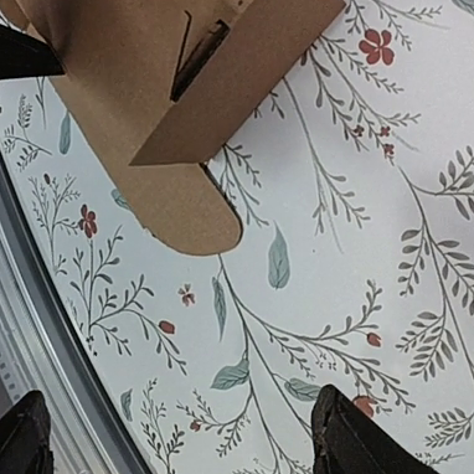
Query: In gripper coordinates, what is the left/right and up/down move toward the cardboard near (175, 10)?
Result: left by 0.1cm, then up by 8.7cm
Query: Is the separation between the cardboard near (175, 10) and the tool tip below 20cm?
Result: yes
